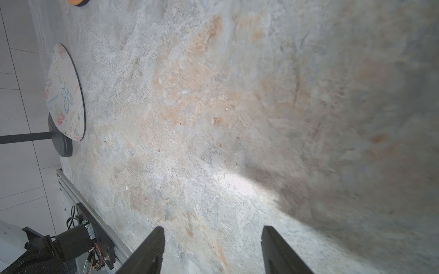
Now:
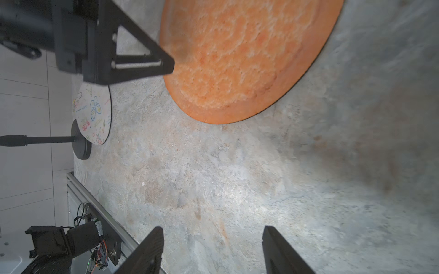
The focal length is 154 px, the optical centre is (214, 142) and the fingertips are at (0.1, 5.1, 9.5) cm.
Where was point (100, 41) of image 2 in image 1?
out of view
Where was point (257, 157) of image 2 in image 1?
[267, 166]
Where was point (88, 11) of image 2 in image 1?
out of view
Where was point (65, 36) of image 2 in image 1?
out of view
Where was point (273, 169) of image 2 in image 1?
[292, 184]
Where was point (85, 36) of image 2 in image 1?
out of view
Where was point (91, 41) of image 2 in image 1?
out of view
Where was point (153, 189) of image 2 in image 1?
[137, 195]
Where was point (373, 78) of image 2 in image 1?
out of view
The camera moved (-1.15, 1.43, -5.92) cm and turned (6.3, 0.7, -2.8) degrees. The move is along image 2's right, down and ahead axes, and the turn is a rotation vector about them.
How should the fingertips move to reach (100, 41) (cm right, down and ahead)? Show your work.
In image 1: out of view, so can't triangulate
Estimated depth ≈ 14.5 cm
Right of the camera ≈ -10.7 cm
Down from the camera ≈ -8.9 cm
From the fingertips = (right, down, depth) − fingertips = (-10.7, -8.9, 14.5) − (0.1, 5.1, 9.5) = (-10.8, -14.0, 5.0) cm
Between the fingers? no
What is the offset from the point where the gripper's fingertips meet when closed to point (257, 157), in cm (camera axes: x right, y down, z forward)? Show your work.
In image 1: (267, 166)
Lens distortion: small
With the camera's turn undone = (267, 166) rotated by (-6.3, -0.7, 2.8) degrees = (264, 186)
Shift in y = 186 − 157 = 29 px
Pixels from centre = 186 − 142 = 44 px
Depth = (focal length × move down − pixels from centre × move ahead) ÷ shift = (154 × 1.43 − 44 × (-5.92)) ÷ 29 = (220.22 − (-260.48)) ÷ 29 = 480.7 ÷ 29 = 16.6 cm
Right of the camera = (x − centre x) × depth ÷ focal length = (257 − 214) × 16.6 ÷ 154 = 4.6 cm
Down from the camera = (y − centre y) × depth ÷ focal length = (157 − 142) × 16.6 ÷ 154 = 1.6 cm
From the fingertips = (right, down, depth) − fingertips = (4.6, 1.6, 16.6) − (0.1, 5.1, 9.5) = (4.5, -3.5, 7.1) cm
Between the fingers? no
